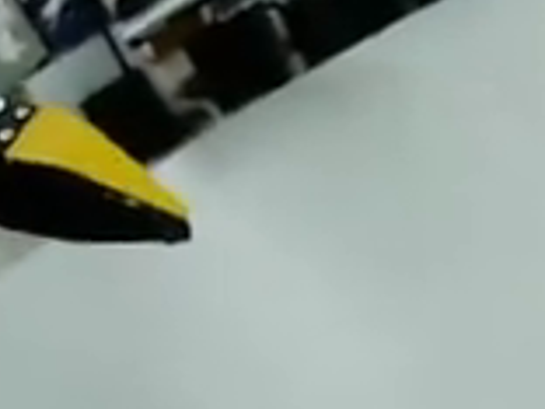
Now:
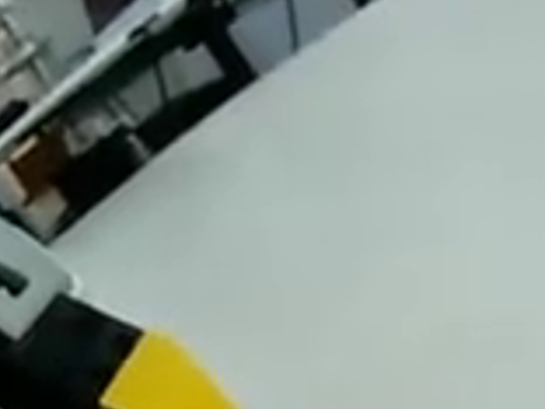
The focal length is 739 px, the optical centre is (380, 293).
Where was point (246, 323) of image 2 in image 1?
[478, 348]
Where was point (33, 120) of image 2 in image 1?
out of view
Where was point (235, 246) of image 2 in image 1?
[450, 219]
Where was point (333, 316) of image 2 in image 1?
out of view
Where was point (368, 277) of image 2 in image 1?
out of view
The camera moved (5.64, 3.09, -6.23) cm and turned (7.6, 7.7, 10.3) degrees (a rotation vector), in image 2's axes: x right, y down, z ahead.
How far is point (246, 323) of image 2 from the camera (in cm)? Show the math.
Match in image 1: (478, 348)
Lens distortion: small
Corrected for the turn = (478, 348) rotated by (-7.6, -7.7, -10.3) degrees = (396, 437)
Parallax in x = 396 - 246 = 150 px
Pixels from centre = 396 - 380 = 16 px
Depth = (focal length * move right - pixels from centre * move ahead) / parallax = (739 * 5.64 - 16 * (-6.23)) / 150 = (4167.96 - (-99.68)) / 150 = 4267.64 / 150 = 28.5 cm
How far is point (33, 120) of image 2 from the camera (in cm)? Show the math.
Match in image 1: out of view, so can't triangulate
Depth by eye ≈ 63.6 cm
